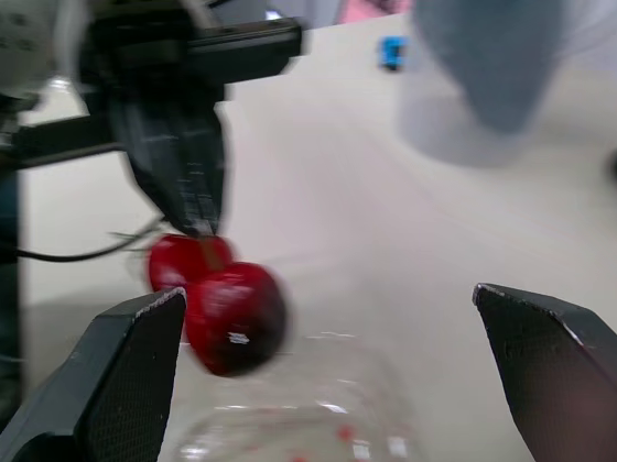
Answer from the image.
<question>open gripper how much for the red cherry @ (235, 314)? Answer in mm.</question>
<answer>Roughly 25 mm.</answer>
